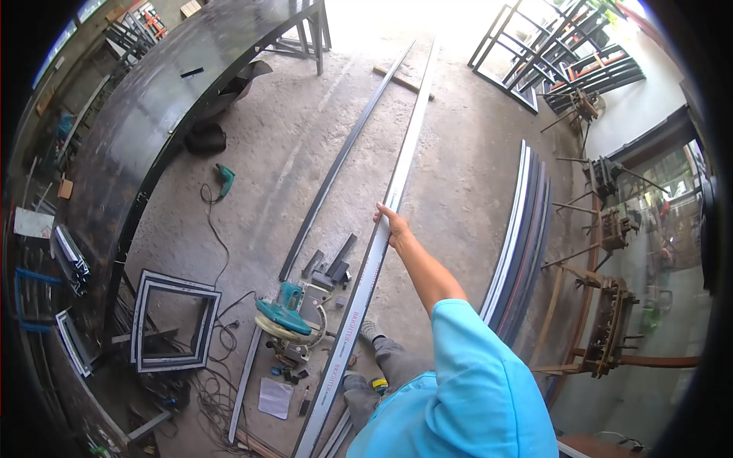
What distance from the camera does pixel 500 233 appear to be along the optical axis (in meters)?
1.535

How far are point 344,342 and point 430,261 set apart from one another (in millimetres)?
291

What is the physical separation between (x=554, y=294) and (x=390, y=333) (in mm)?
1333

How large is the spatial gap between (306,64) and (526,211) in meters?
2.286

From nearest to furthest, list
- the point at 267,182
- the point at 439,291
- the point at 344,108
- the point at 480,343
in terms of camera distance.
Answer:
the point at 480,343
the point at 439,291
the point at 267,182
the point at 344,108

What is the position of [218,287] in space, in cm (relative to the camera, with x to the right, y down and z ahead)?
(-89.4, 32.9, 125.9)

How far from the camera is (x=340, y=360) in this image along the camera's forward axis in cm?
52.7

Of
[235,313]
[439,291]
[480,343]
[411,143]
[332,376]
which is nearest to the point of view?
[480,343]

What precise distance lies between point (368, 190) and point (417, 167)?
38.1 cm

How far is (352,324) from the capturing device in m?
0.564

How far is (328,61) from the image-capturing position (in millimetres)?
1701

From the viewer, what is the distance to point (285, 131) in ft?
5.022

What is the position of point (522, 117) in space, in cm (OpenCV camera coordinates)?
(177.1, -129.1, 187.5)

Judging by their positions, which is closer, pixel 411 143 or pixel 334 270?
pixel 411 143

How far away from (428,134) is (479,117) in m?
0.733

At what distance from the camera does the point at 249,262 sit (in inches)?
52.23

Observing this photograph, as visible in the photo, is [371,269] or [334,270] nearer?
[371,269]

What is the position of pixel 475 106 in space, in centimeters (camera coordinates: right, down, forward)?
(109.3, -123.7, 180.7)

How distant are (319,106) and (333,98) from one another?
5.68 inches

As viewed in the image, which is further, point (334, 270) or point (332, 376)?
point (334, 270)

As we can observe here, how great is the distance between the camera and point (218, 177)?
54.39 inches

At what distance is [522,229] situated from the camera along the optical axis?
153.6cm

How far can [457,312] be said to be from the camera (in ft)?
1.066
